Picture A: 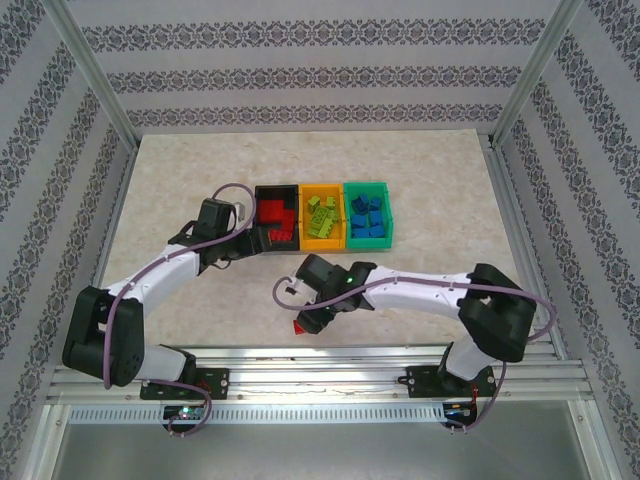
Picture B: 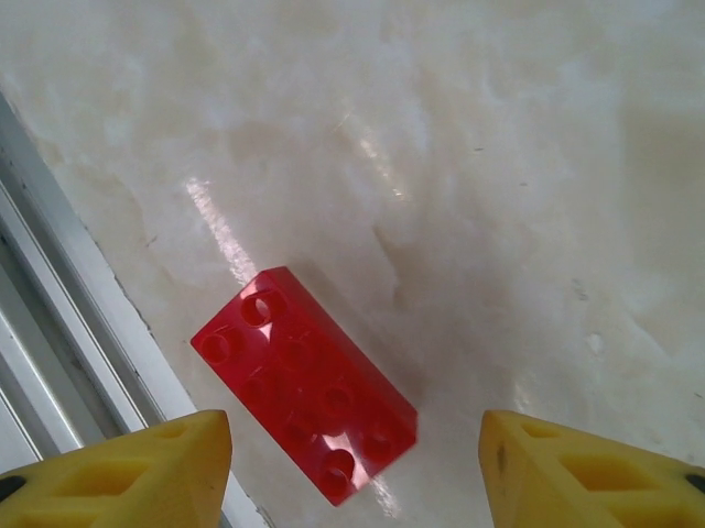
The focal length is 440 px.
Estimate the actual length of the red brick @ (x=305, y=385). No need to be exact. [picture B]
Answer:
63 millimeters
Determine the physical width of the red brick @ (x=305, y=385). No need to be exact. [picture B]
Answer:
35 millimeters
